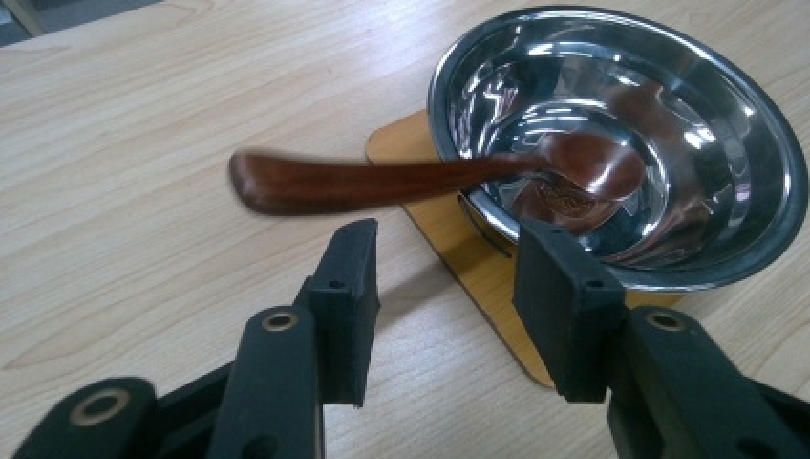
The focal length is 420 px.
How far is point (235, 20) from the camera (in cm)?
24.4
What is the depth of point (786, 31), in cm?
26.5
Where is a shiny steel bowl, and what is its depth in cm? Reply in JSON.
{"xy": [554, 69], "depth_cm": 18.9}
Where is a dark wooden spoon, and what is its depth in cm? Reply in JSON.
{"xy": [285, 186], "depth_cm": 8.6}
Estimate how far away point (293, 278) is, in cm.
16.8
